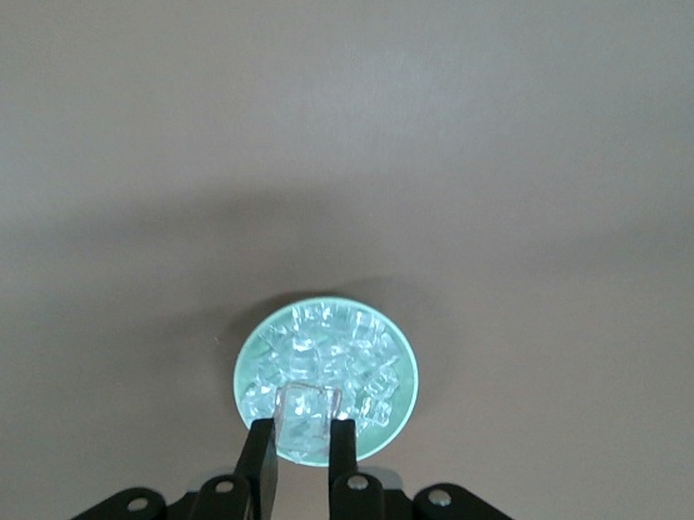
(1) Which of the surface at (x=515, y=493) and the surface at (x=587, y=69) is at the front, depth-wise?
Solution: the surface at (x=587, y=69)
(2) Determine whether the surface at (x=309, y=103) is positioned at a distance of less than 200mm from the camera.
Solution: no
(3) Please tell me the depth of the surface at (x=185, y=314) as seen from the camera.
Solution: around 385mm
